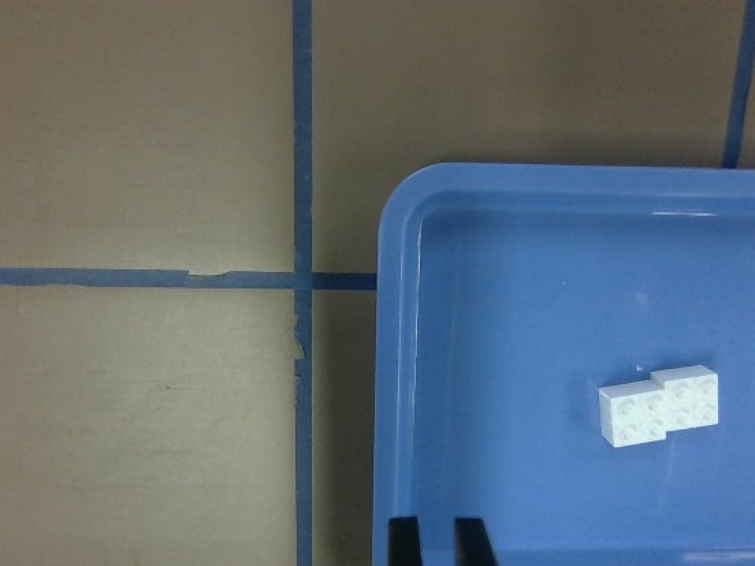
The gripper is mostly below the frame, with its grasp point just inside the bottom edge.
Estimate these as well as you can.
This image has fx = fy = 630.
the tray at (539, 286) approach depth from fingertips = 21.9 cm
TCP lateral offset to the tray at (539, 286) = Right: 7.5 cm
